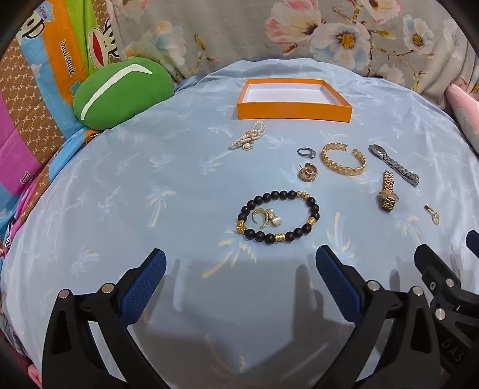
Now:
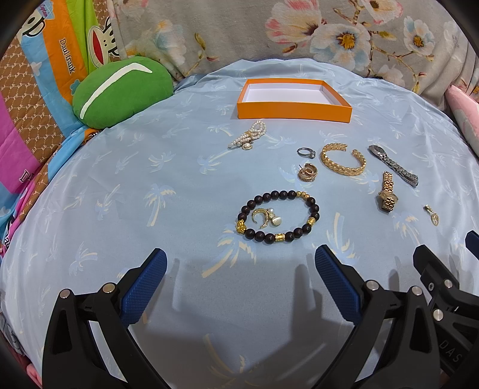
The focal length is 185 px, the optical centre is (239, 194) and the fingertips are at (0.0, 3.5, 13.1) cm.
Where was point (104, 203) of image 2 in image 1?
[106, 204]
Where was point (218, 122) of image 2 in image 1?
[219, 123]
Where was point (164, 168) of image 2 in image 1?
[165, 169]
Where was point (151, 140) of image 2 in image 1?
[152, 141]
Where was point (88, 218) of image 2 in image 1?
[90, 220]
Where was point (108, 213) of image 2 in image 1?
[109, 214]
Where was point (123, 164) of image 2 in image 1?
[124, 165]
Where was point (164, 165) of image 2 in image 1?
[165, 166]
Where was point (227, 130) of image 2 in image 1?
[227, 130]
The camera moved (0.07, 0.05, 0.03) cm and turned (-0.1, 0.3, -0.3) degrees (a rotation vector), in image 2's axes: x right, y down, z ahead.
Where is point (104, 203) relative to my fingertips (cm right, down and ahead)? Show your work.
Same point in image 1: (106, 204)
Lens distortion: too large to triangulate
Depth by eye ≈ 19.6 cm
Right of the camera ≈ -17.8 cm
Down from the camera ≈ 1.1 cm
Offset = (right, down, depth) - fingertips = (-17.8, 1.1, 19.6) - (0.0, 3.5, 13.1) = (-17.8, -2.4, 6.5) cm
Is that point where the fingertips would close? no
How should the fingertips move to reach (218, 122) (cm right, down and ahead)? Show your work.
Same point in image 1: (219, 123)
Lens distortion: small
Corrected for the turn = (219, 123) rotated by (0.1, -0.3, 0.3) degrees = (218, 122)
Disparity in x = 218 - 218 = 0 px, too small to triangulate
Depth by eye ≈ 30.6 cm
Right of the camera ≈ -3.7 cm
Down from the camera ≈ -12.6 cm
Offset = (right, down, depth) - fingertips = (-3.7, -12.6, 30.6) - (0.0, 3.5, 13.1) = (-3.7, -16.1, 17.5) cm
Is that point where the fingertips would close? no
